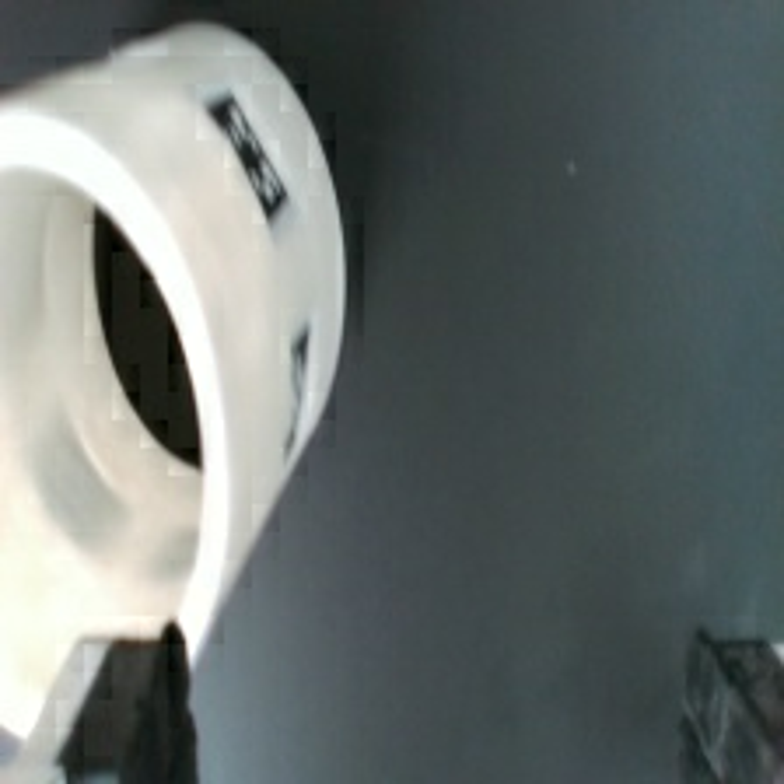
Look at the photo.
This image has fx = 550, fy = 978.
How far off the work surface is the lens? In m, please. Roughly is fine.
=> 0.19 metres
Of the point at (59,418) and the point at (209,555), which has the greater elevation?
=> The point at (209,555)
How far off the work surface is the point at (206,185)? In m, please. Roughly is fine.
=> 0.08 metres
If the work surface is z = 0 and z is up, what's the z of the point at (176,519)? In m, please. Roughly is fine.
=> 0.03 metres
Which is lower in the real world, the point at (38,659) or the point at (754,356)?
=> The point at (754,356)
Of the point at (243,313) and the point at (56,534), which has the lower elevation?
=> The point at (56,534)
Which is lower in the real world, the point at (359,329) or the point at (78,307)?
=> The point at (359,329)
